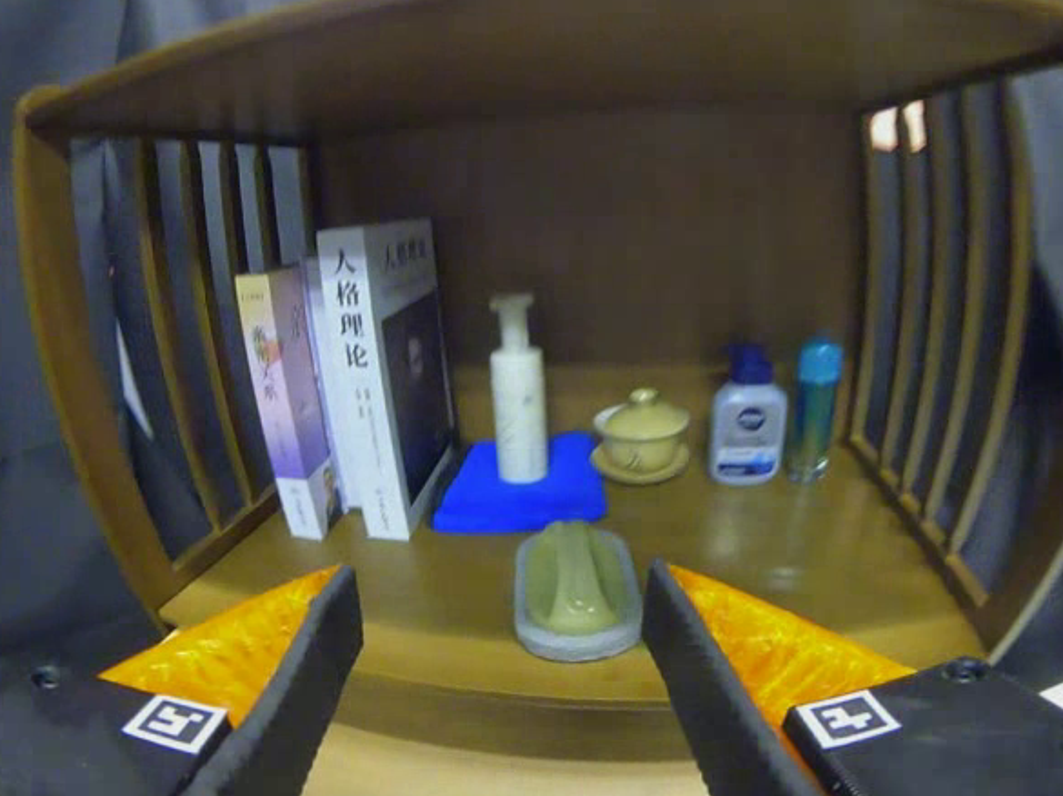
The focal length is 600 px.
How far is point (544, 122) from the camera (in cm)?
51.7
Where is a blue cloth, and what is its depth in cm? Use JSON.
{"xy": [484, 506], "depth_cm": 44.9}
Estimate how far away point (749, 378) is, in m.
0.447
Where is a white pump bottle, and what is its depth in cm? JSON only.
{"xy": [516, 366], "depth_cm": 49.6}
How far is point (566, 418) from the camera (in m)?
0.591
